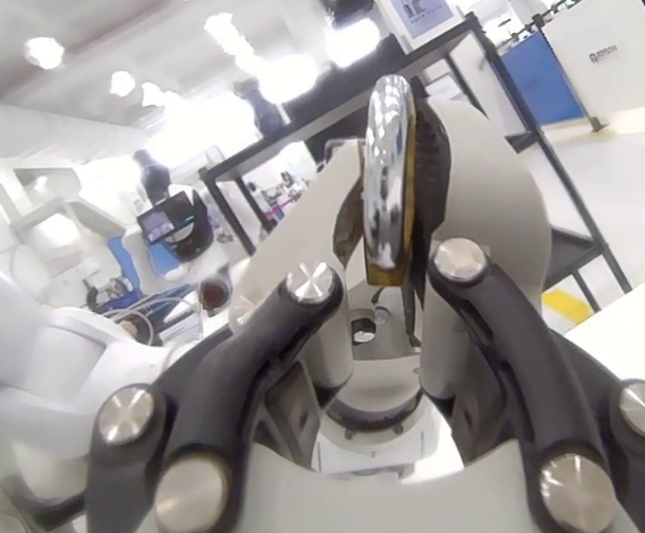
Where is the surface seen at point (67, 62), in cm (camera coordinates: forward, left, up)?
(525.7, 262.7, 205.6)

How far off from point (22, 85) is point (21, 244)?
5.398ft

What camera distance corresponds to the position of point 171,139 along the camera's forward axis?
642.5cm

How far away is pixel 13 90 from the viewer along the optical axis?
5.412m

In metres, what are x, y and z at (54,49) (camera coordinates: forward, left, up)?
(4.925, 2.597, 2.063)

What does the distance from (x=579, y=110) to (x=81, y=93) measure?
5344mm

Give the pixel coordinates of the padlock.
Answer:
(385,193)

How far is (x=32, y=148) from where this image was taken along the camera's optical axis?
5657 mm

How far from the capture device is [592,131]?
386.0 cm

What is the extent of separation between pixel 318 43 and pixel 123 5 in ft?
6.602

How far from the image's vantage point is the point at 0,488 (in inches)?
56.28

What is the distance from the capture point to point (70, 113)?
620.1 cm

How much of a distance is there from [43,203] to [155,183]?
12.405 ft

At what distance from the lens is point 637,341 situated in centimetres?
54.0

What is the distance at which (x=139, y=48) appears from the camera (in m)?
5.402
